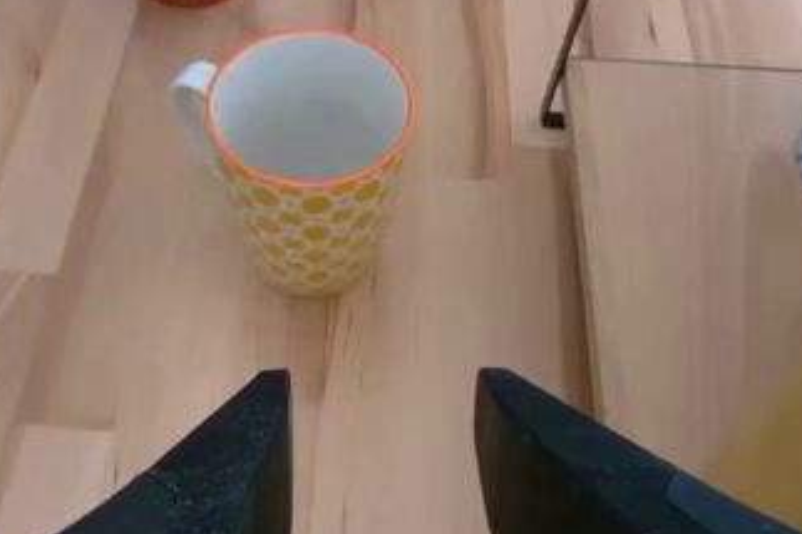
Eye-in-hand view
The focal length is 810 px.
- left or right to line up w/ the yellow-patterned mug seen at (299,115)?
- left
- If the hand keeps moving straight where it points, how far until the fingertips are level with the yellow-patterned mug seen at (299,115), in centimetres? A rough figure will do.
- 27 cm
